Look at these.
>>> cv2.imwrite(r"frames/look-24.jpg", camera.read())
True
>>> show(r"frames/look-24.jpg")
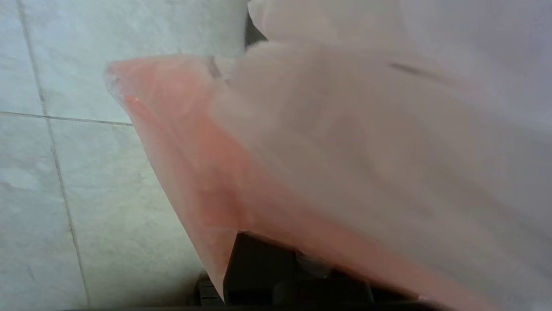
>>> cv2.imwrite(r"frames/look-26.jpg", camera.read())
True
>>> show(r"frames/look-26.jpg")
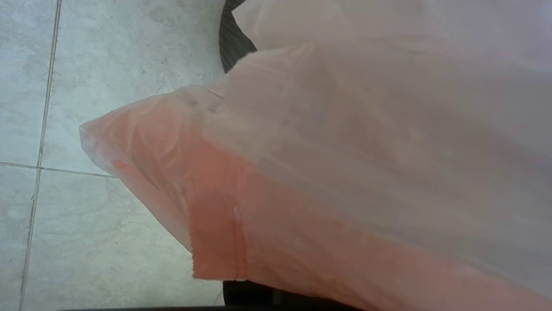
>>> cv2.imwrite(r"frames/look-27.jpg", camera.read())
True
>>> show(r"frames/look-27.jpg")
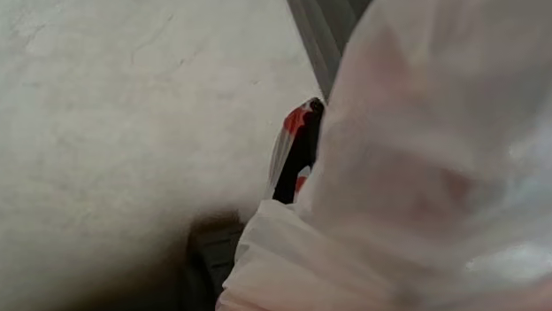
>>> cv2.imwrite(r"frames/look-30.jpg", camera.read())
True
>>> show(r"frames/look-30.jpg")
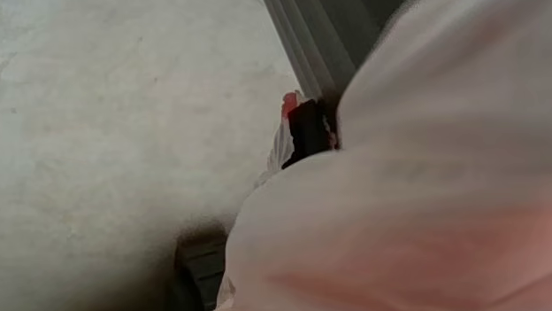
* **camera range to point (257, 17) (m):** 0.382
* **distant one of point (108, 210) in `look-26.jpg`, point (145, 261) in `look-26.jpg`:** point (145, 261) in `look-26.jpg`
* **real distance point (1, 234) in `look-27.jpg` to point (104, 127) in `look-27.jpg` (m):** 0.127
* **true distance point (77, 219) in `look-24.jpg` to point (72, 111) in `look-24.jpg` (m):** 0.163
